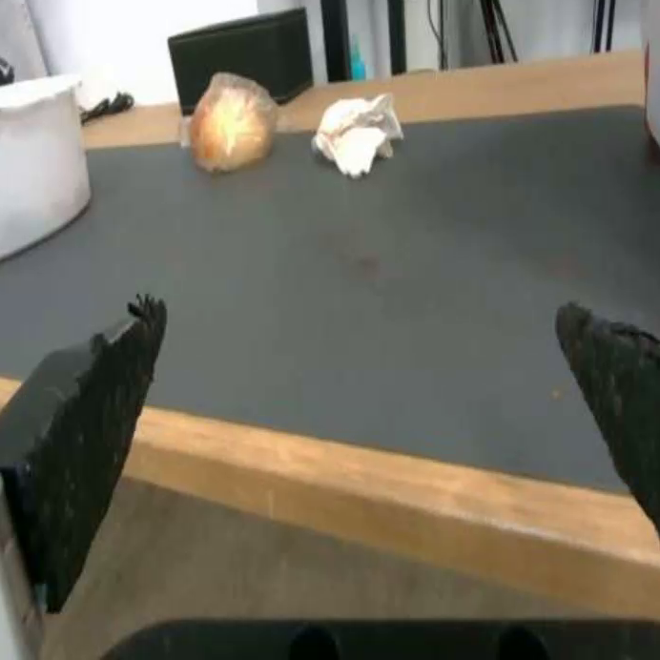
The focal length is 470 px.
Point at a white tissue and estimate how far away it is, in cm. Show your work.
Pixel: (358, 129)
Endpoints: (314, 148), (399, 124)
Apparent size = √((399 − 314)² + (148 − 124)²) = 88 px
Physical size ≈ 8.7 cm
Distance from the camera = focal length × physical size ÷ apparent size = 470 × 8.7 ÷ 88 = 46.5 cm
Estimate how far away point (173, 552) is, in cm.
115.9
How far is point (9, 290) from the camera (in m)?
0.37
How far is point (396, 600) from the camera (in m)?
0.99
